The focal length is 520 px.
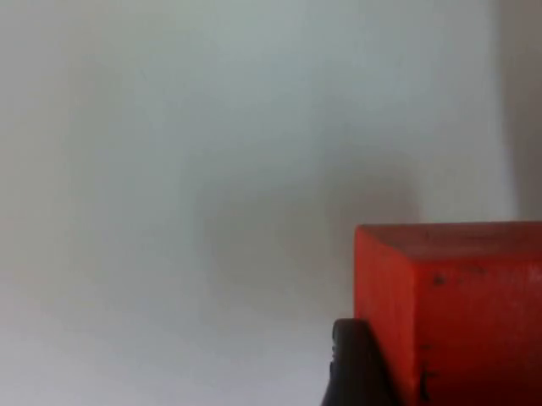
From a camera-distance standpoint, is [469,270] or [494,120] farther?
[494,120]

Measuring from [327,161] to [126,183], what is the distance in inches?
2.36

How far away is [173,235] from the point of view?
0.15 m

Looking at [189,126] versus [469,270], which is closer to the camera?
[469,270]

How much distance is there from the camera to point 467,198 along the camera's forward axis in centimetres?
16.8

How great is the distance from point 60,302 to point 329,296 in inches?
3.12

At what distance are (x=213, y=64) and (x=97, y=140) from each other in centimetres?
4.0

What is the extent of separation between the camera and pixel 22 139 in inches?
5.71

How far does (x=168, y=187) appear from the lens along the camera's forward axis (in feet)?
0.50

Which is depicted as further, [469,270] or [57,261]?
[57,261]

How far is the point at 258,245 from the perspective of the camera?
0.16 m

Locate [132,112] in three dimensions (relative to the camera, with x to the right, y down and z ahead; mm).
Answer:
(-41, -29, 149)

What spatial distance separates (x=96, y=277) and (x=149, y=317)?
0.02 metres

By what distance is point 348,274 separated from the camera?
0.16 metres

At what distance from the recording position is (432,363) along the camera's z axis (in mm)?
91

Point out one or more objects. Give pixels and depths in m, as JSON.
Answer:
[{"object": "red cube", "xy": [457, 313], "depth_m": 0.090}]

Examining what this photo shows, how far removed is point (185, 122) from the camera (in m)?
0.15

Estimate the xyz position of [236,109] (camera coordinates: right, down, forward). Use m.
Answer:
(-0.011, -0.031, 0.154)
